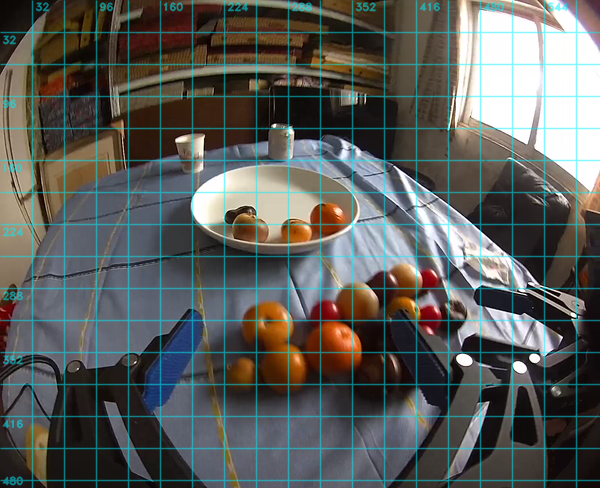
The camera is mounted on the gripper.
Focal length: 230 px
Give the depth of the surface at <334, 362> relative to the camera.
About 160 millimetres.
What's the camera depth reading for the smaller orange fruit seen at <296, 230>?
About 275 millimetres.
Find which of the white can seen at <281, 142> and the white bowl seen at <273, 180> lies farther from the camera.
The white can.
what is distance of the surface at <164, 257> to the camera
About 273 millimetres.
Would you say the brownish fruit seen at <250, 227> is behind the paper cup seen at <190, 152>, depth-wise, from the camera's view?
Nope.
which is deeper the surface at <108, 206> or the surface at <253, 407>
The surface at <108, 206>.
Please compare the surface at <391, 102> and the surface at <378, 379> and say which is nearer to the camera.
The surface at <378, 379>.
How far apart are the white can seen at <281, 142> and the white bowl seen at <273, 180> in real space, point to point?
About 162 millimetres.
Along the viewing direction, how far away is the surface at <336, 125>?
About 1316 millimetres.
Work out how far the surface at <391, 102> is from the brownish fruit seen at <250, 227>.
About 1657 millimetres.
